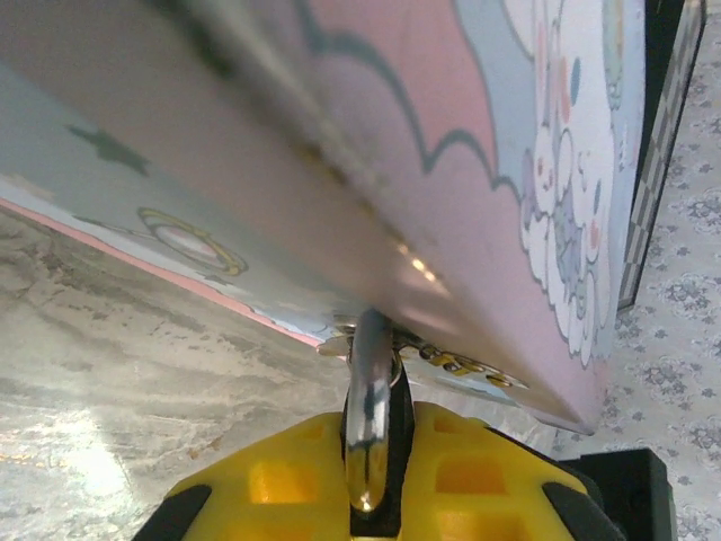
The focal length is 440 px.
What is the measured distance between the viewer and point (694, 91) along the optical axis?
1.989 feet

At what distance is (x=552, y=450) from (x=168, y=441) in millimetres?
641

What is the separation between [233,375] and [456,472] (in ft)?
0.287

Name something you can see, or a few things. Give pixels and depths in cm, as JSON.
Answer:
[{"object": "bright shackle", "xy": [371, 428], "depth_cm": 6.5}]

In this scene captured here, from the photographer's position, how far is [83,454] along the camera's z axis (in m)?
0.106

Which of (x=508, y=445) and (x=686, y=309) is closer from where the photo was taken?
(x=508, y=445)

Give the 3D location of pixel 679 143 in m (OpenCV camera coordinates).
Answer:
(0.436, -0.177, 0.607)

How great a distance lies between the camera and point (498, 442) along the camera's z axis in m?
0.075

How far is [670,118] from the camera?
0.478 meters

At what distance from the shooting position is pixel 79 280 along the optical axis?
0.320 feet

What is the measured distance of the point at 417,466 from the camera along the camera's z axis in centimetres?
6.7

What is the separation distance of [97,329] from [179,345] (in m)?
0.023

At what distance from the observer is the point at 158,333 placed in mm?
115

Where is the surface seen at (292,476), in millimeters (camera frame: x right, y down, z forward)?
(-12, 33, 70)

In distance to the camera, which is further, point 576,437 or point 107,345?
point 576,437

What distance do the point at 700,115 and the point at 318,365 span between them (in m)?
0.689

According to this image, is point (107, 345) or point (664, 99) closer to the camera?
point (107, 345)

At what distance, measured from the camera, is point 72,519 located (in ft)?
0.354
